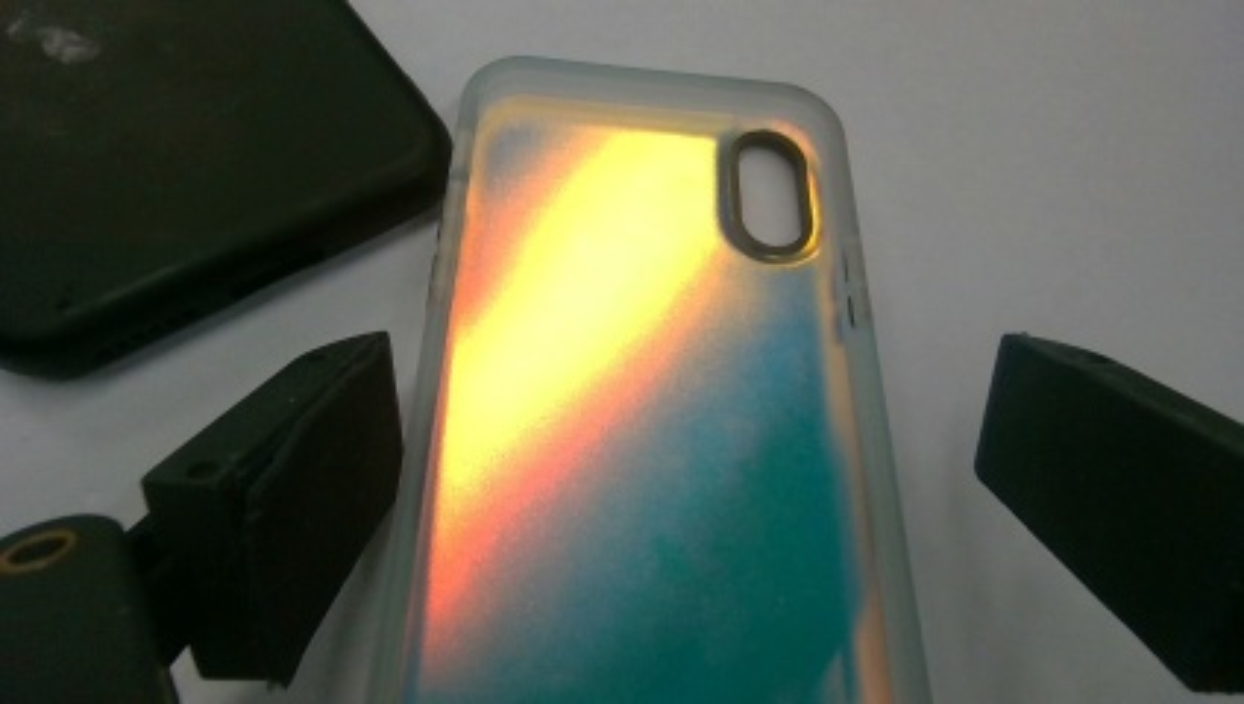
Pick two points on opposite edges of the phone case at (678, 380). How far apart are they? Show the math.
Actual span ≈ 7.9 cm
Endpoints: (419, 379), (877, 382)
Apparent span = √((877 - 419)² + (382 - 379)²) = 458 px
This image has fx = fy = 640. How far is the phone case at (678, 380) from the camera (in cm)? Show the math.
Depth = focal length · actual span / apparent span = 640 · 7.9 / 458 = 11.0 cm
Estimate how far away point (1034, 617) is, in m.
0.10
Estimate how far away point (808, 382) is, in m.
0.11
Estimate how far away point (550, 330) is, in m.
0.11
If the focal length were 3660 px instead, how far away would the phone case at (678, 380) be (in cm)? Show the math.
Depth = focal length · actual span / apparent span = 3660 · 7.9 / 458 = 63.1 cm
